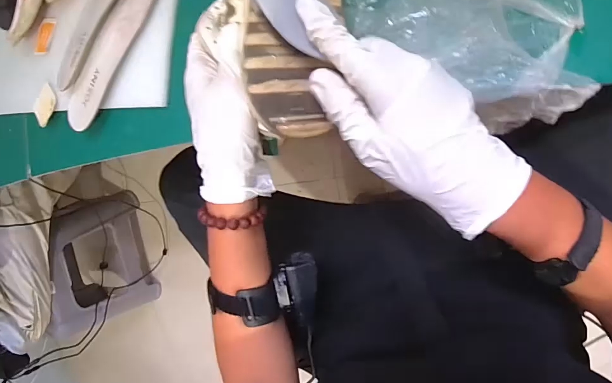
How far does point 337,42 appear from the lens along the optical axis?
0.738 ft

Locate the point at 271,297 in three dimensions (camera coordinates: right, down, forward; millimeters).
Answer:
(-35, 95, 348)

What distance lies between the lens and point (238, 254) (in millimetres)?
316

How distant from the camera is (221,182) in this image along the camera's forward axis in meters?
0.307

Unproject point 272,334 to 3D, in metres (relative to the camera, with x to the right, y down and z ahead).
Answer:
(-0.038, 0.130, 0.346)

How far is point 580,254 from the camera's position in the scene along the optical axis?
0.221 m

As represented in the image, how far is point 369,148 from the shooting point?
23.0 cm

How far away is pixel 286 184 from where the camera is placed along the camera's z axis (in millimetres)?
1097

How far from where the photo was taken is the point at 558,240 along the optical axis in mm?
223

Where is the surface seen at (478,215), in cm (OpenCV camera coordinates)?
(10.4, 1.6, 22.0)

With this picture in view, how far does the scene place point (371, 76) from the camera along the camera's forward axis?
21.4cm

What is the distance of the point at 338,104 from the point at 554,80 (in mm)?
196

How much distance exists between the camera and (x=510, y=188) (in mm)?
213

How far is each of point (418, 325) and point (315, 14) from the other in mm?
344
